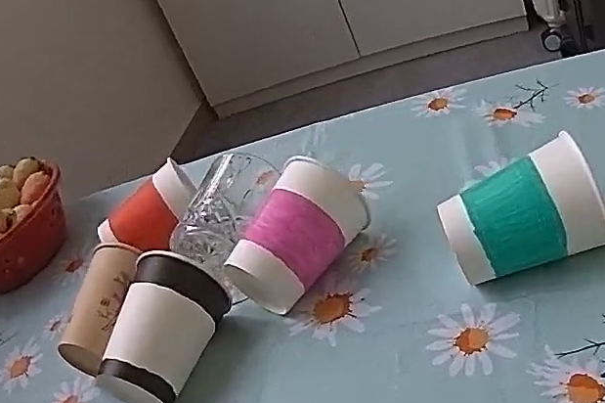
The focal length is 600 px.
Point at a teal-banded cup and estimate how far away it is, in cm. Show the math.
Pixel: (538, 211)
Opposite edges: (453, 249), (596, 183)
Apparent size = √((596 - 453)² + (249 - 183)²) = 157 px
Real size ≈ 9.0 cm
Distance from the camera = focal length · real size / apparent size = 600 · 9.0 / 157 = 34.4 cm
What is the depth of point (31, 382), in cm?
45.7
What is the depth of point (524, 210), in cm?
32.3
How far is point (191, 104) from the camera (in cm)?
176.9
